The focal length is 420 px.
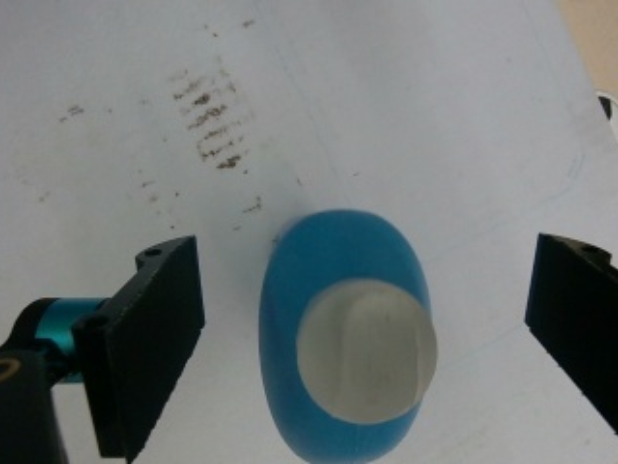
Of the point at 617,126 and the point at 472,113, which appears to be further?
the point at 617,126

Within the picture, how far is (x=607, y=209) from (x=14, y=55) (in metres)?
0.429

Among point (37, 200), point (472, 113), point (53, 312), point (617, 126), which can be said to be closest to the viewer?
point (53, 312)

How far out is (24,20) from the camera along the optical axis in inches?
10.64

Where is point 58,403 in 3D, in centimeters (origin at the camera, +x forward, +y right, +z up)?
(27.7, -16.3, -11.2)

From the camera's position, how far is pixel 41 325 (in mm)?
74

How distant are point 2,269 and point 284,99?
21.4 cm

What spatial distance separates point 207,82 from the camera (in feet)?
0.924

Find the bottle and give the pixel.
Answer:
[327, 281]

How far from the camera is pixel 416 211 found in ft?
0.979

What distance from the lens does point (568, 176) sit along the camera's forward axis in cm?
30.9

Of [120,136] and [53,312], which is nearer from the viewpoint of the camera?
[53,312]

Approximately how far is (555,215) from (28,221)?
367 mm

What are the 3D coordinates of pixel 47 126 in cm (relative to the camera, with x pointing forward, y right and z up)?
(27.3, -16.8, 6.8)

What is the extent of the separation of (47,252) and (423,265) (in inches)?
9.98

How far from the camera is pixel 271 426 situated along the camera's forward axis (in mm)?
293

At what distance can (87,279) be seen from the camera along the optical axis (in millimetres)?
278

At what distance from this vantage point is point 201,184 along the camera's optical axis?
11.16 inches
